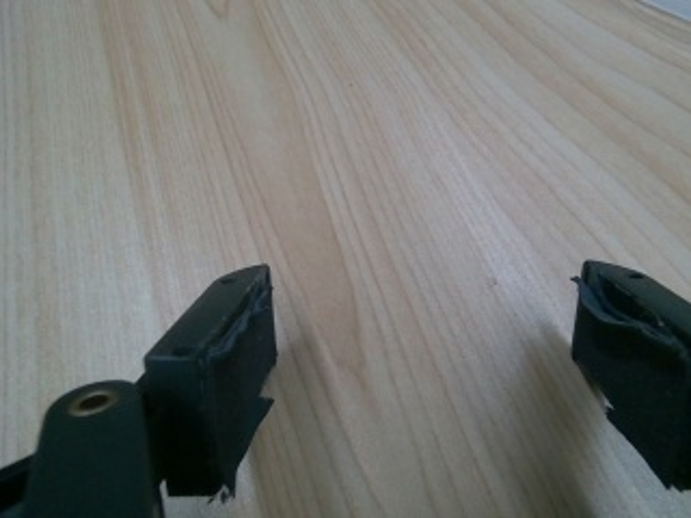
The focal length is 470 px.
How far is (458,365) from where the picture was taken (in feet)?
0.33

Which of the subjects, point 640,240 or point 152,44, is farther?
point 152,44

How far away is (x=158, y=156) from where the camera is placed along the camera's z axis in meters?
0.14

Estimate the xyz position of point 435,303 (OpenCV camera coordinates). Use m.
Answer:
(0.021, 0.010, 0.110)

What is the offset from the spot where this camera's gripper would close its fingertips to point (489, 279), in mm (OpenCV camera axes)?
(17, -1, 0)

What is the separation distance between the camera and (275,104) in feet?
0.49

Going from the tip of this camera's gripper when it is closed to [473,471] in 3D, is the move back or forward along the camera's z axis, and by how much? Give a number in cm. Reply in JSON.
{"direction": "back", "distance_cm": 2.1}

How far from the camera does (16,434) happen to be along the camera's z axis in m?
0.10

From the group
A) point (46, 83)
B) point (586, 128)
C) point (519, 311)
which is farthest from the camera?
point (46, 83)

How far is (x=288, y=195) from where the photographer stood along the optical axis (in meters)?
0.13

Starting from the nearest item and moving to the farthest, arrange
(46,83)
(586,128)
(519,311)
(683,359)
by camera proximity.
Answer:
(683,359)
(519,311)
(586,128)
(46,83)

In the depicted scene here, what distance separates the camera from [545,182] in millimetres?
125

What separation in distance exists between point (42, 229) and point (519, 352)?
0.409 ft

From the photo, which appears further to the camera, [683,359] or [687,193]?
[687,193]

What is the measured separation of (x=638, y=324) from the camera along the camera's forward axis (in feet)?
0.22

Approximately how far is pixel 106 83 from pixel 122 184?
0.150 ft

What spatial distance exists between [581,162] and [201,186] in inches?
4.20

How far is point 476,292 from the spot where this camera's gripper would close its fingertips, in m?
0.01

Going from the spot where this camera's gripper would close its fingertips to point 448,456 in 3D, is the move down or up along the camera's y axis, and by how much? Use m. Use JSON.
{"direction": "down", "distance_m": 0.033}

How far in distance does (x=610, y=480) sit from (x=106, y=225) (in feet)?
0.43

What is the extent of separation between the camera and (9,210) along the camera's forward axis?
134mm

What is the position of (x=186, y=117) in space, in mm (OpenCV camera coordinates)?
(-48, -43, 148)

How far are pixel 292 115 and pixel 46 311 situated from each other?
0.08 meters

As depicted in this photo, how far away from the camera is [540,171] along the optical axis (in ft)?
0.42

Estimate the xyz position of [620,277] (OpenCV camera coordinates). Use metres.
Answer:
(0.047, 0.003, 0.076)

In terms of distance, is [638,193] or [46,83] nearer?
[638,193]

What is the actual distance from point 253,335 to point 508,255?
0.07m
